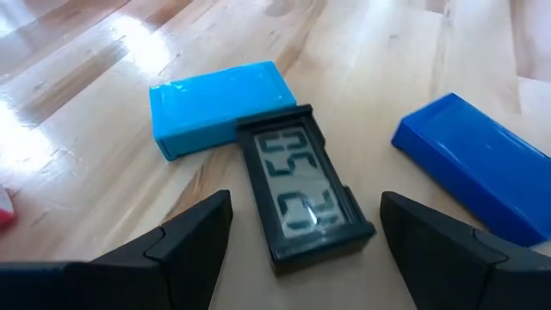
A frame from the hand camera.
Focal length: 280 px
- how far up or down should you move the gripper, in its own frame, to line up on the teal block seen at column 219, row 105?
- Up 35 mm.
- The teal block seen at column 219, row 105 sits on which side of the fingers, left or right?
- Left.
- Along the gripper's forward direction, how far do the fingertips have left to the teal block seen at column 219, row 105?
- About 24 mm.
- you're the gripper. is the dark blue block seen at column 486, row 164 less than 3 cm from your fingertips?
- No.
